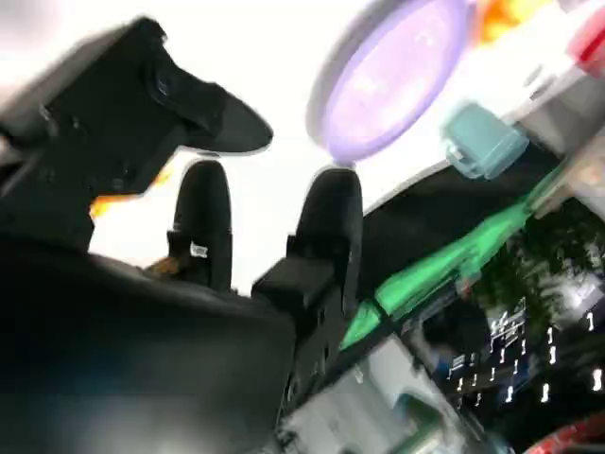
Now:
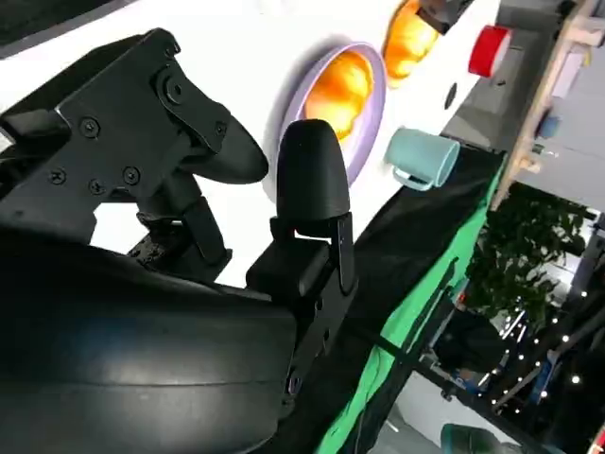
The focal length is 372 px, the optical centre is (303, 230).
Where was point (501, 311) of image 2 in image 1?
[500, 305]
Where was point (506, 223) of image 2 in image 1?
[540, 225]
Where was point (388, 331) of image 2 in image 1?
[383, 294]
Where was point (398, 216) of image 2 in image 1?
[432, 186]
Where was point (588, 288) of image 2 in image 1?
[594, 310]
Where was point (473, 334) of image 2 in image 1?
[465, 323]
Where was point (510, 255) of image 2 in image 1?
[531, 258]
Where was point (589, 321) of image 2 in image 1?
[583, 342]
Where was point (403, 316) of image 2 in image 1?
[402, 284]
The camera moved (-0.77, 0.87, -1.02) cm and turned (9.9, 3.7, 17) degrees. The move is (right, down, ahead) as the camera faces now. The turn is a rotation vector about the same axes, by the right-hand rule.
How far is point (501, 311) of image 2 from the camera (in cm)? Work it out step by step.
Match in image 1: (500, 305)
Lens distortion: small
Without the rotation = (500, 305) rotated by (-9.9, -3.7, -17) degrees = (500, 311)
Disparity in x = 500 − 501 = -1 px, too small to triangulate
Estimated depth ≈ 381.6 cm
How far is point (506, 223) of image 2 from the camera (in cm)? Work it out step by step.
Match in image 1: (540, 225)
Lens distortion: small
Without the rotation = (540, 225) rotated by (-9.9, -3.7, -17) degrees = (505, 224)
Disparity in x = 505 − 506 = -1 px, too small to triangulate
Estimated depth ≈ 375.0 cm
